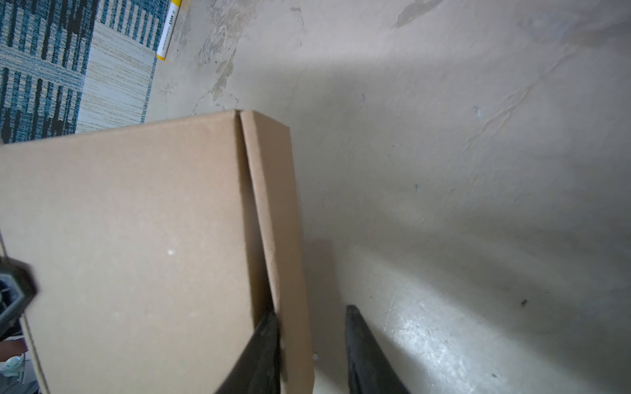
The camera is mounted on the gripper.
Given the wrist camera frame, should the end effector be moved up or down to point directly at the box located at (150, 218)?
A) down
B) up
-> B
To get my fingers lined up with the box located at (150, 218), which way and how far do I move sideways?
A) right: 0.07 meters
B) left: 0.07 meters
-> B
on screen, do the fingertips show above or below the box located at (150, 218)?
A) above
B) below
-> B
